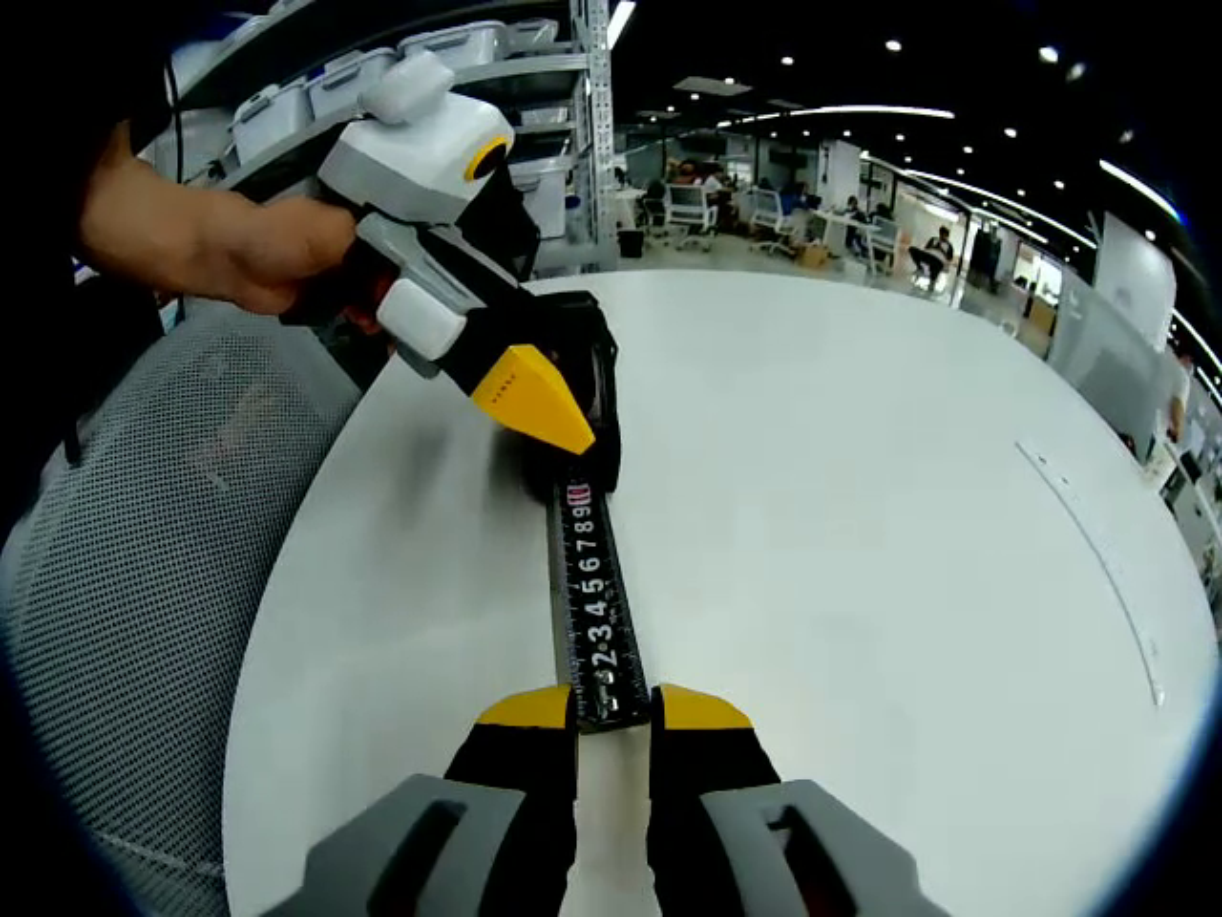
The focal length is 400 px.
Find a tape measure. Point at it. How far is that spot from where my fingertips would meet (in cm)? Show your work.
Where the fingertips would meet: pixel (630, 669), depth ≈ 12.5 cm
Tape measure: pixel (608, 682), depth ≈ 10.8 cm
Forward = object depth − fingertip depth = 10.8 − 12.5 = -1.7 cm
Right of the fingertips ≈ -0.7 cm
Down from the fingertips ≈ -0.4 cm
Total distance = √(forward² + right² + down²) = √((-1.7)² + (-0.7)² + (-0.4)²) = 1.9 cm
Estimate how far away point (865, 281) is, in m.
3.100
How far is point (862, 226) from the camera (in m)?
3.286
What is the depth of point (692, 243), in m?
3.823
